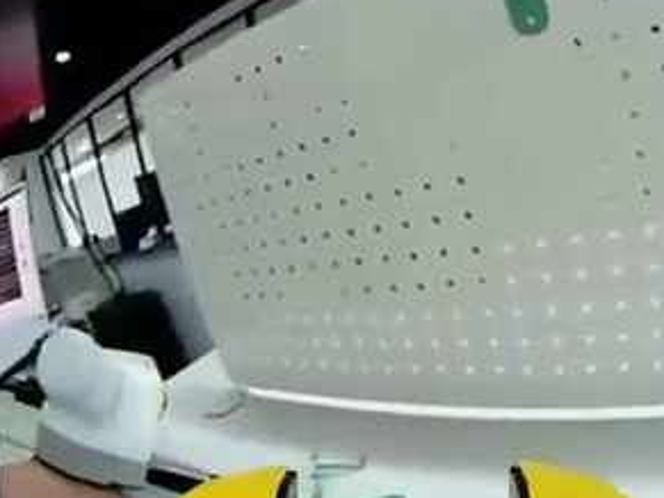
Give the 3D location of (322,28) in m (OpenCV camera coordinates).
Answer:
(-0.011, -0.171, 0.350)

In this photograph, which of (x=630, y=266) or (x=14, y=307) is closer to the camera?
(x=630, y=266)

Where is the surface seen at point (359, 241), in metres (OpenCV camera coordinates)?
(0.022, -0.007, 0.397)

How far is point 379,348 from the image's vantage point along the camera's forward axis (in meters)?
0.423

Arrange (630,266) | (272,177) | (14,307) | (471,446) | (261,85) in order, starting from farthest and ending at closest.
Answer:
1. (14,307)
2. (272,177)
3. (261,85)
4. (471,446)
5. (630,266)

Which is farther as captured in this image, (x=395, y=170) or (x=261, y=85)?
(x=261, y=85)

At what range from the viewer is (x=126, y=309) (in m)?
2.590

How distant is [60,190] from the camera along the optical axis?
5401 millimetres

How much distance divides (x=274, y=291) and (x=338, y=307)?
7.5 centimetres

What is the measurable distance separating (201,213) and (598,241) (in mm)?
383

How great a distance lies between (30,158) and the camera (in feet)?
17.383

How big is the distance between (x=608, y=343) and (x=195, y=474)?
0.307 metres

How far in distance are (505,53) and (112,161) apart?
5.703 metres

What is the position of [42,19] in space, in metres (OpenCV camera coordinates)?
(-0.434, -0.324, 0.551)

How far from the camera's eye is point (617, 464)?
268 mm

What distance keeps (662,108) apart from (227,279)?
1.427 feet

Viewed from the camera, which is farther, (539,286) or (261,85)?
(261,85)

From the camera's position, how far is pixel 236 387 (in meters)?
0.581

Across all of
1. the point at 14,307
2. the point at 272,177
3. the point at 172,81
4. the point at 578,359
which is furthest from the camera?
the point at 14,307

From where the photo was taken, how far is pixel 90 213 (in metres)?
5.393

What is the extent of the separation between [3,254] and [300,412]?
0.621 m

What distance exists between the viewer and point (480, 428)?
1.223 feet

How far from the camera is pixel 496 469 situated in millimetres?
317
